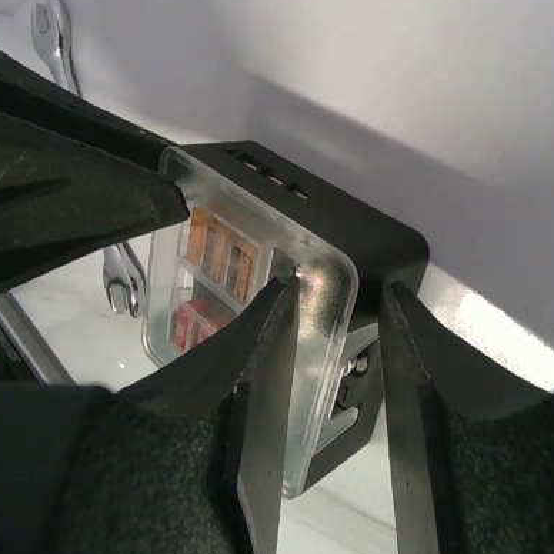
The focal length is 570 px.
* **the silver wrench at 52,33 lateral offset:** Left 14.9 cm.
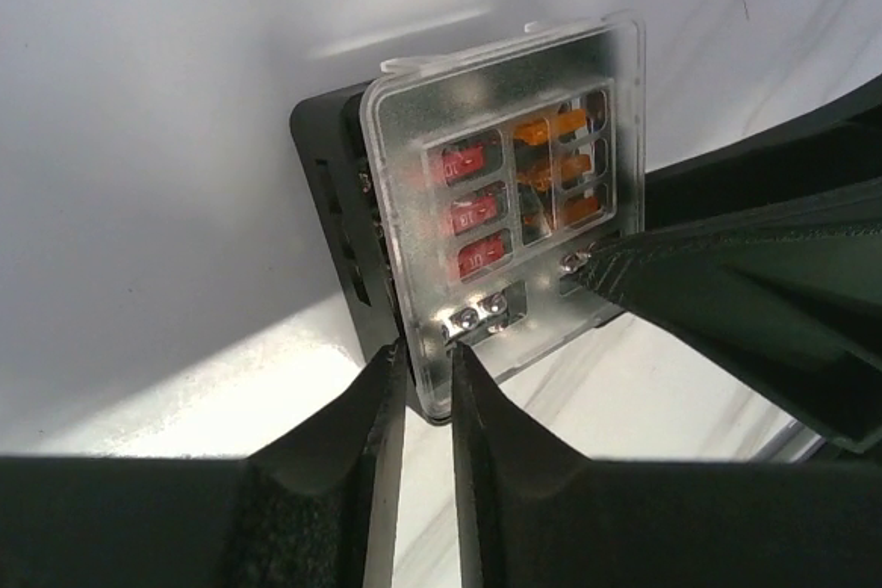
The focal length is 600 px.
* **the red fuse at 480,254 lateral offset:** Right 1.6 cm.
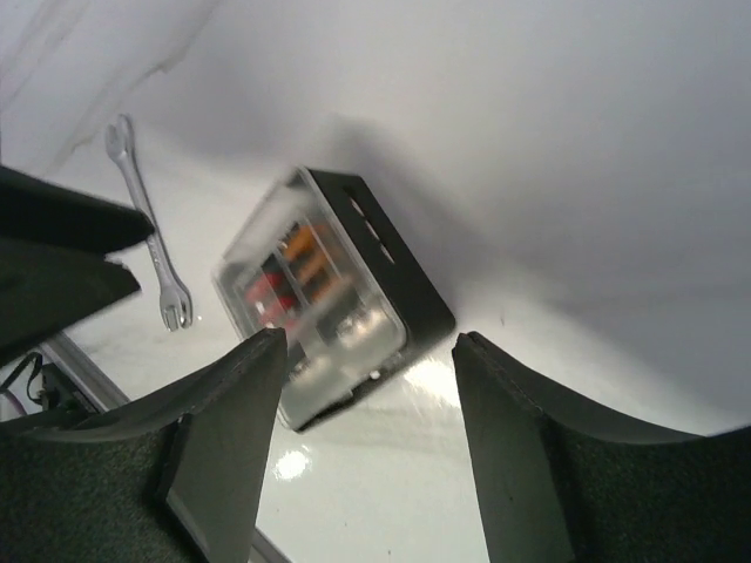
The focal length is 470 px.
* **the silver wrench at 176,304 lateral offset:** Left 13.6 cm.
